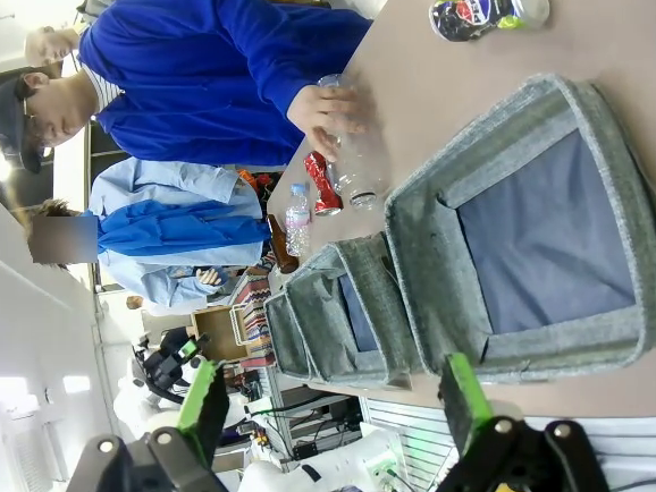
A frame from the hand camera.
(1) Determine the distance from the dark can located at (492, 3) to the surface at (366, 350). Answer in a sentence.
Solution: The distance of the dark can located at (492, 3) from the surface at (366, 350) is about 24.9 in.
(2) Determine the distance from the surface at (549, 403) to the surface at (522, 373). Answer in a sentence.
Solution: The distance of the surface at (549, 403) from the surface at (522, 373) is about 4.6 in.
(3) Determine the distance from the surface at (251, 403) to the surface at (574, 194). Answer in a sentence.
Solution: The distance of the surface at (251, 403) from the surface at (574, 194) is about 99.5 in.
(4) Determine the distance from the surface at (27, 194) to the surface at (124, 69). Answer in a sentence.
Solution: The distance of the surface at (27, 194) from the surface at (124, 69) is about 135.4 in.
